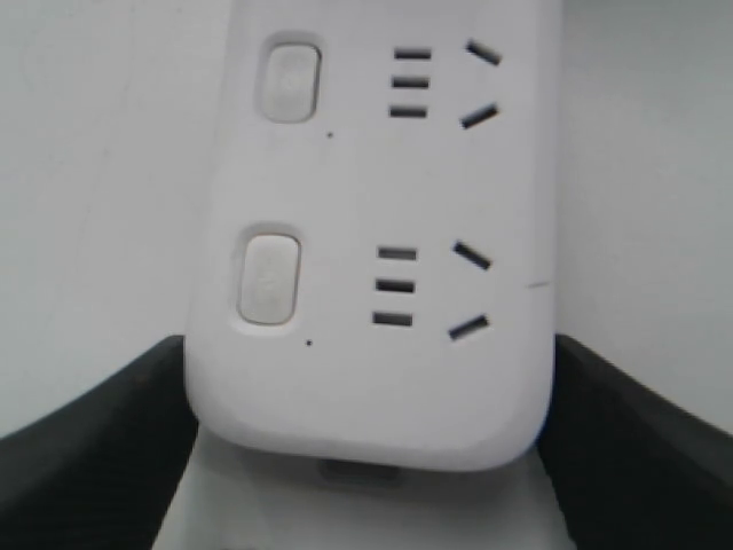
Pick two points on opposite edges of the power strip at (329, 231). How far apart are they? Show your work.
Actual size ≈ 6.8 cm
Endpoints: (205, 229), (554, 236)
Size in the image = √((554 - 205)² + (236 - 229)²) = 349 px
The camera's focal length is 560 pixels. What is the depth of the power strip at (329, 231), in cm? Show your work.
Distance = focal length × actual size / size in the image = 560 × 6.8 / 349 = 10.9 cm
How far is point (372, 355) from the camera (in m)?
0.103
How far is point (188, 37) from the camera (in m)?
0.157
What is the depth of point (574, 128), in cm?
14.1
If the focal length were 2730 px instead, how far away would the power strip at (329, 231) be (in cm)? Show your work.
Distance = focal length × actual size / size in the image = 2730 × 6.8 / 349 = 53.2 cm
